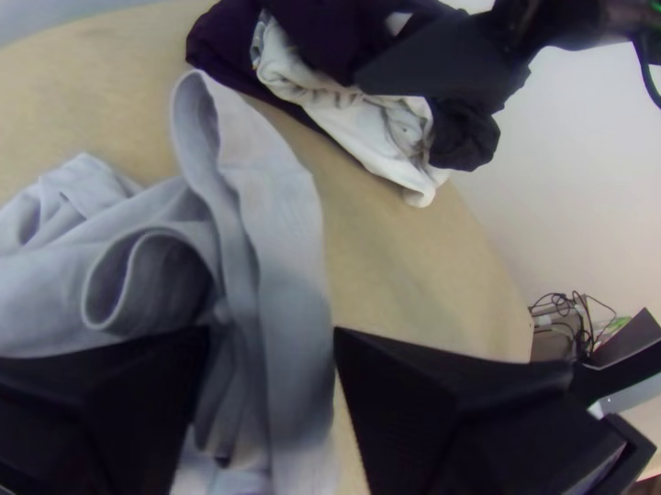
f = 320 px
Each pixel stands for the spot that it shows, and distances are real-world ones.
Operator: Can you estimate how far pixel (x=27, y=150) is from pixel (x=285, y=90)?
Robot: 22.2 cm
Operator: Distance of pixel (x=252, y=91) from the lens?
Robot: 27.3 cm
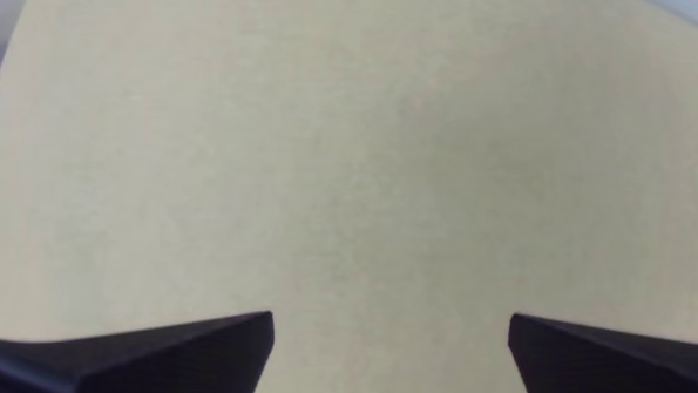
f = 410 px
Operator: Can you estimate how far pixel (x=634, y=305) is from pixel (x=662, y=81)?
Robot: 24.9 cm
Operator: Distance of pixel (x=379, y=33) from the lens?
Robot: 31.2 cm
